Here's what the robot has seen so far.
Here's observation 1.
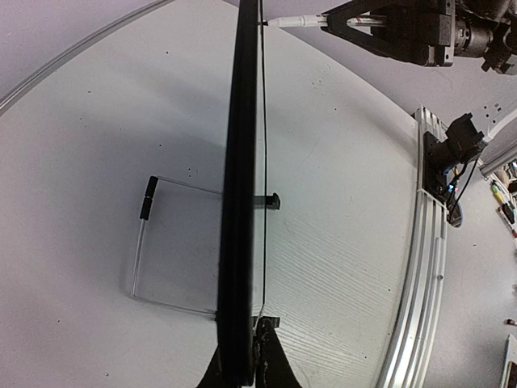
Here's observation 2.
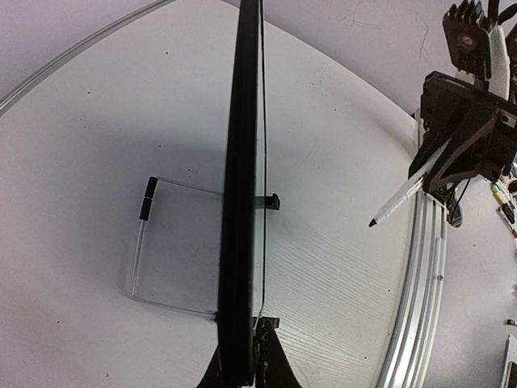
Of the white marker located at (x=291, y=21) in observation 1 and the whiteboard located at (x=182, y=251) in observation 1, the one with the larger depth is the whiteboard.
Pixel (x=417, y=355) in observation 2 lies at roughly 12.8 inches from the camera.
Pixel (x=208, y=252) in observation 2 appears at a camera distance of 12.8 inches.
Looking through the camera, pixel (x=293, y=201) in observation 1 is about 15.5 inches away.
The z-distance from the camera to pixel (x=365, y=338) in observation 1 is 12.9 inches.
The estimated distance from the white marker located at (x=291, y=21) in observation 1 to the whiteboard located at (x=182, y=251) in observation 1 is 10.5 inches.
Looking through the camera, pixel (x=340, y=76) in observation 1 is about 23.2 inches away.
